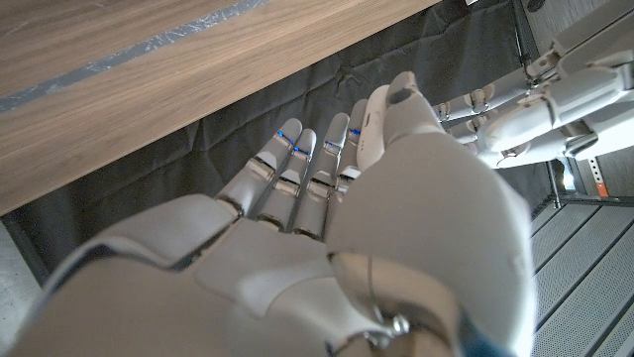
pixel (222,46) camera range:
12.2 in.
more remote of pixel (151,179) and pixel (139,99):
Pixel (151,179).
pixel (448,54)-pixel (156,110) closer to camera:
Pixel (156,110).
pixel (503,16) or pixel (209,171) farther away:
Pixel (503,16).
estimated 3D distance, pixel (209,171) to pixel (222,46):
10.8 in.
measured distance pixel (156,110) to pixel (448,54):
32.4 in.
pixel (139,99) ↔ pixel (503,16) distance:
44.8 in.
